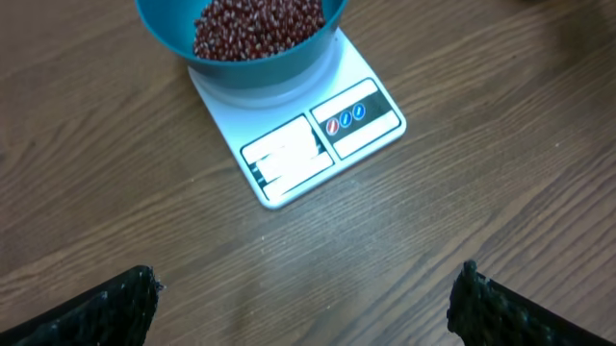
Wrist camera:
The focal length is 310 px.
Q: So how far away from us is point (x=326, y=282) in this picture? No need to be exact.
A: About 27 cm
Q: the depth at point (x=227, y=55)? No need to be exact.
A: About 27 cm
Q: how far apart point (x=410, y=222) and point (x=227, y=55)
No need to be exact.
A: About 22 cm
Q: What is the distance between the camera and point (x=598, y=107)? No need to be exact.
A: About 30 cm
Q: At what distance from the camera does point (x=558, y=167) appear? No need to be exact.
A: About 28 cm
